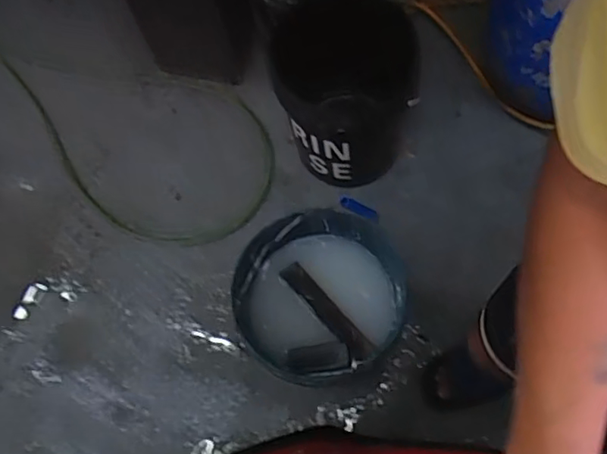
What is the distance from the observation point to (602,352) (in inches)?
15.20

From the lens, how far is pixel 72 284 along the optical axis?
1.417 metres

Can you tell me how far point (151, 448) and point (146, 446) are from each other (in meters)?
0.011

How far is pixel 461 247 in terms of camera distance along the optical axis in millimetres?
1417

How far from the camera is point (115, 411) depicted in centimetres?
125.8

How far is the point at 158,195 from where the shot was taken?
152.5 cm

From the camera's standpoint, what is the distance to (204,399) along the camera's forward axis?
1272mm

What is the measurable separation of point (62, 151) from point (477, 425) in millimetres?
1316

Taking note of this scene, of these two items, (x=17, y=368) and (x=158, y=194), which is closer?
(x=17, y=368)

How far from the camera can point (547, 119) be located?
1359mm

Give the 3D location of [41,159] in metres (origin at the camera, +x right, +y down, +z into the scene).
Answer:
(-0.712, -0.188, 1.650)

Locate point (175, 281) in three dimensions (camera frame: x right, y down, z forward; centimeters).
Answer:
(-29.5, 12.5, 138.7)

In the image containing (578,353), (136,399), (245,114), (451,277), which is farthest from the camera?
(245,114)

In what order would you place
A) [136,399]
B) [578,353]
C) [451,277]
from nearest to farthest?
[578,353] < [136,399] < [451,277]

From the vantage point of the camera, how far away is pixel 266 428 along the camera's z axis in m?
1.294

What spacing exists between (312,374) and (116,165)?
90.1 centimetres

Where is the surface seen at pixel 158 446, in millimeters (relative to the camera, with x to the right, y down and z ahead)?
(-303, 463, 1268)

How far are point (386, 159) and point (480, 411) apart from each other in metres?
0.644

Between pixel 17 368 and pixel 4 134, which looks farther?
pixel 4 134

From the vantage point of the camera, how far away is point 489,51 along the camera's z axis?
1558 millimetres

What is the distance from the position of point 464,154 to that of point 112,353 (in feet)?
3.179

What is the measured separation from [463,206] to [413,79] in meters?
0.367

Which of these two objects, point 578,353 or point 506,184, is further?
point 506,184
